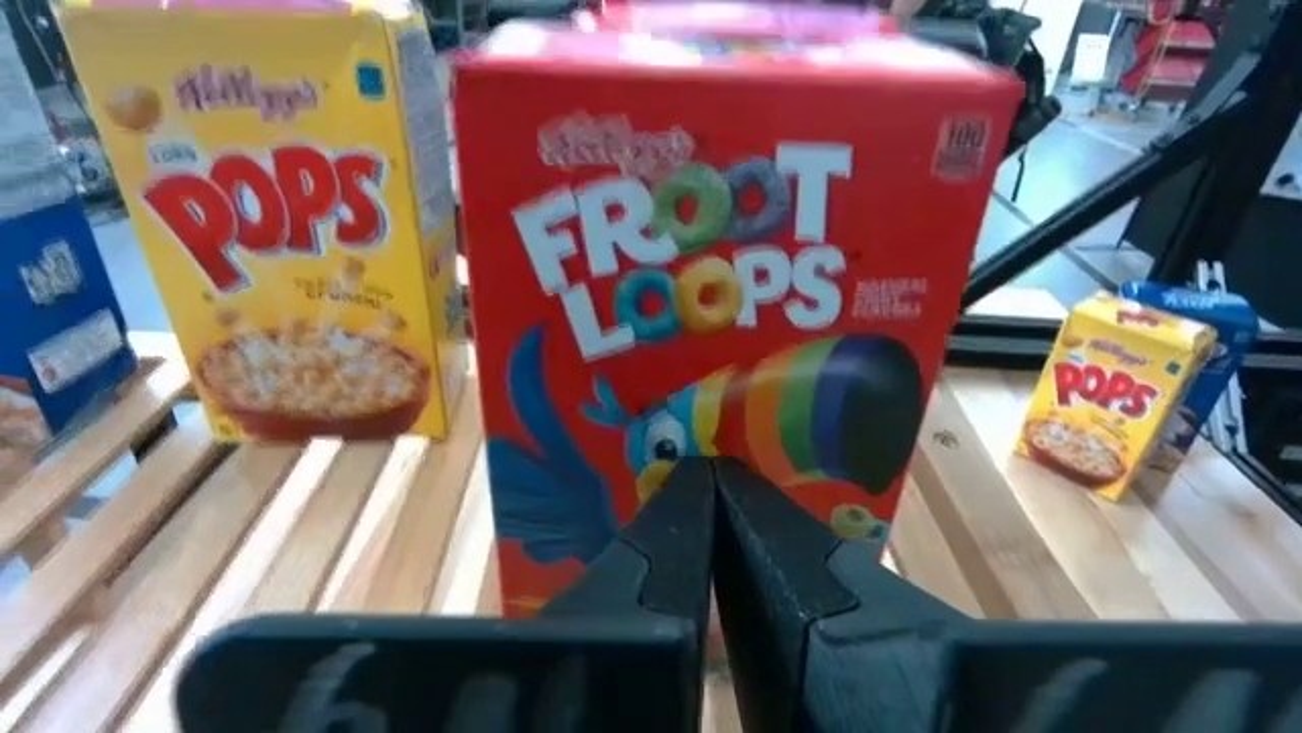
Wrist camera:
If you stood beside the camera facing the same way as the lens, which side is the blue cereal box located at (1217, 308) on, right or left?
right

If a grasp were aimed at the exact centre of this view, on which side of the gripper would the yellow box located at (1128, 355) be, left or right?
right

